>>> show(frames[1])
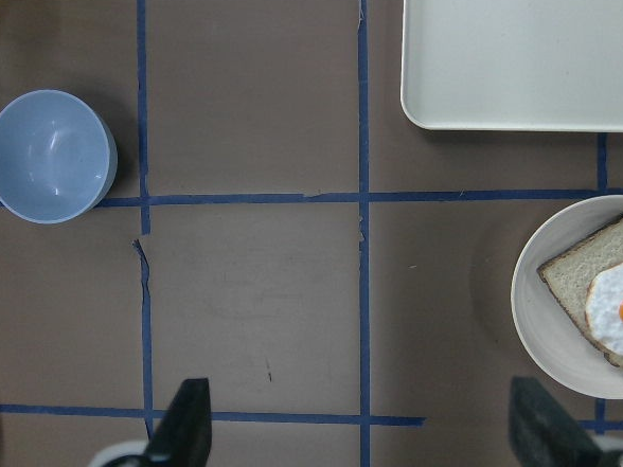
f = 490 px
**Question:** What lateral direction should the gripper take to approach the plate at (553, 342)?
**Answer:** Right.

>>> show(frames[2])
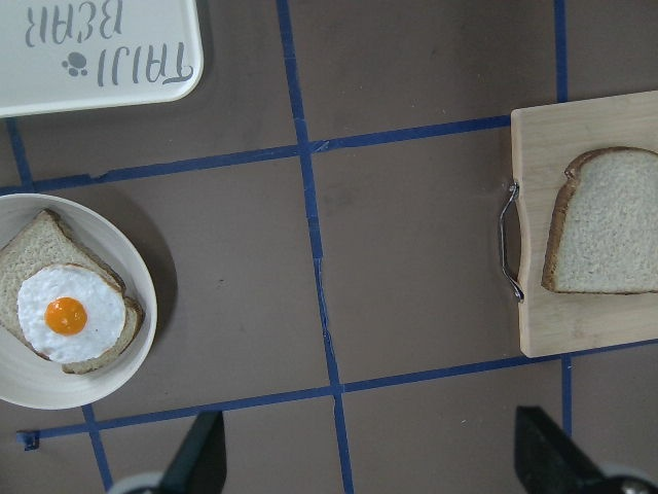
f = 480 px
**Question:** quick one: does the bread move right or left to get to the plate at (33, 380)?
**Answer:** Left.

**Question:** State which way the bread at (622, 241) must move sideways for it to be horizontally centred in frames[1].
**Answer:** Left.

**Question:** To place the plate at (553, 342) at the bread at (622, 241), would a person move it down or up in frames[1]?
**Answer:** Up.

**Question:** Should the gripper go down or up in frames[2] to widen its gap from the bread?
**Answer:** Down.

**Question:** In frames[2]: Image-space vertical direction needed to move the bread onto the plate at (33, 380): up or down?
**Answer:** Down.

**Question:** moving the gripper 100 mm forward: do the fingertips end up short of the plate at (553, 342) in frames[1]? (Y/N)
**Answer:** Y.

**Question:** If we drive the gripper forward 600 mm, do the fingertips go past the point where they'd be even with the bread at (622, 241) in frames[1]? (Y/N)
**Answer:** Y.

